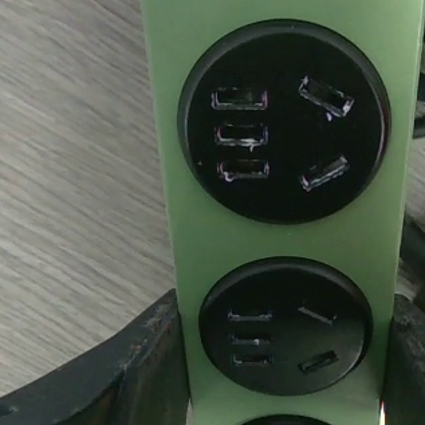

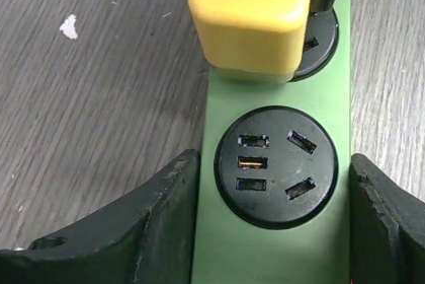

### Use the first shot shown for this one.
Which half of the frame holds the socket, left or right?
right

